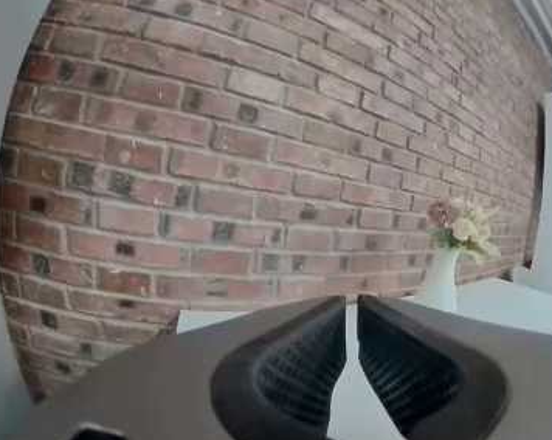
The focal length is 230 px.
1. Estimate the distance from the camera to pixel (x=445, y=28).
Roughly 20.8in.
2. Has pixel (x=264, y=223) got more than 10in of space between it and the camera? Reply YES or NO.
YES.
3. Does the camera see pixel (x=186, y=309) at a greater distance than pixel (x=303, y=381)? Reply YES or NO.
YES.
4. How far from pixel (x=264, y=223) is pixel (x=537, y=93)?
Roughly 79.5in.
5. I need to know which is nearer the camera, pixel (x=537, y=93) or pixel (x=320, y=169).
Pixel (x=320, y=169).
6. So how far away from us is pixel (x=238, y=378) in this picture?
Roughly 2.2in.
7. Compute the norm of the vector from pixel (x=320, y=169) to pixel (x=303, y=381).
Roughly 18.9in.
